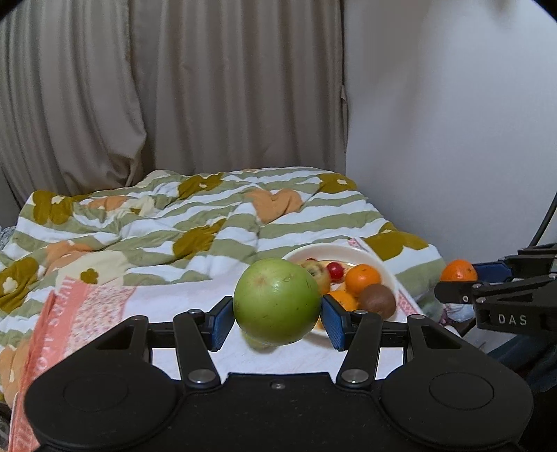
The span of the large green apple from edge to edge is 4.8 cm.
Comparing the large green apple with the striped quilt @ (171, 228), the object at greater depth is the striped quilt.
